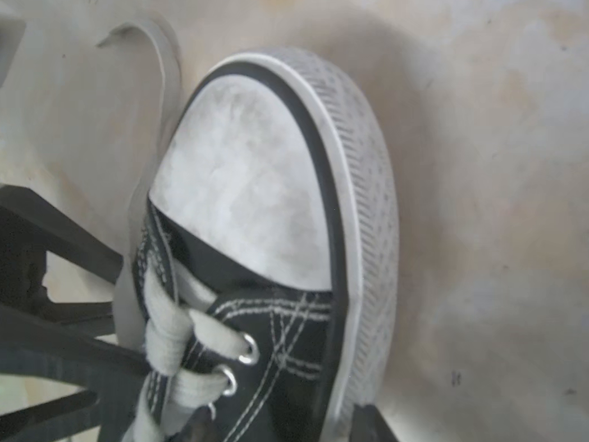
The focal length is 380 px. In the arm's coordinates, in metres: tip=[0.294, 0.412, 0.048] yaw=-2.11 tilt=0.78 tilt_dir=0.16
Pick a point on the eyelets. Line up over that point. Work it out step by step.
Eyelets: pixel (253, 352)
Where the gripper would land: (290, 410)
Error right in the image ≈ -0.012 m
Error up in the image ≈ 0.012 m
Image right, in the arm's axes = (cos(yaw), sin(yaw)) = (cos(-2.11), sin(-2.11)) = (-0.513, -0.858)
Image up, in the arm's axes = (-sin(yaw), cos(yaw)) = (0.858, -0.513)
Move = error right × image right + error up × image up = -0.012 × (-0.513, -0.858) + 0.012 × (0.858, -0.513) = (0.016, 0.004) m
New position = tip + move = (0.294, 0.412) + (0.016, 0.004) = (0.310, 0.416) m
Distance to move = √(0.016² + 0.004²) = 0.016 m
Already lined up (within 0.02 m)? 0.016 < 0.02, so yes
